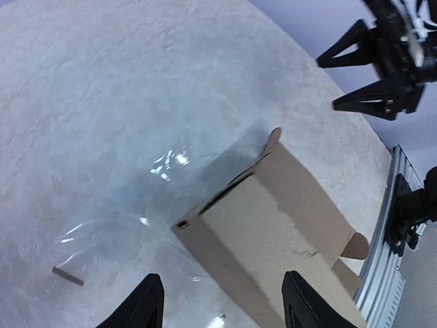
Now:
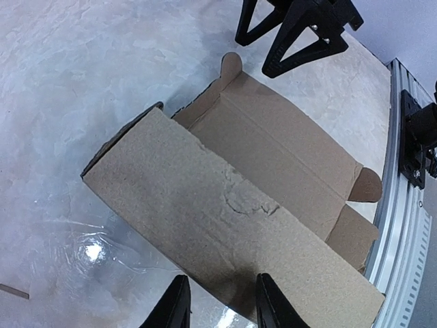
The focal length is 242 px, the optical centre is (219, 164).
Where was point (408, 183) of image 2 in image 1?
[390, 250]
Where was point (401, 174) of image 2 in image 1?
[386, 242]
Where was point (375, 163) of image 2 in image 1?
[367, 230]
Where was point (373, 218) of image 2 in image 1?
[359, 272]
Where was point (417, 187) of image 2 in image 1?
[396, 254]
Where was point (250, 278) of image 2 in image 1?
moved
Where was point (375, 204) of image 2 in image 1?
[362, 262]
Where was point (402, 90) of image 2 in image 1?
[398, 174]
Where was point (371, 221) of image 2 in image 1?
[357, 274]
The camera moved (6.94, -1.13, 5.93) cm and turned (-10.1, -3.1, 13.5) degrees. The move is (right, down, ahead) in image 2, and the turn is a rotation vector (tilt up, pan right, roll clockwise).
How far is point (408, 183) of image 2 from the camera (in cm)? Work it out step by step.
Same point in image 1: (390, 250)
Lens distortion: too large to triangulate
Estimated depth ≈ 28.4 cm
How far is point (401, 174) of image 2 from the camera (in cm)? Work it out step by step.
Same point in image 1: (386, 242)
Lens distortion: too large to triangulate
Estimated depth ≈ 28.4 cm
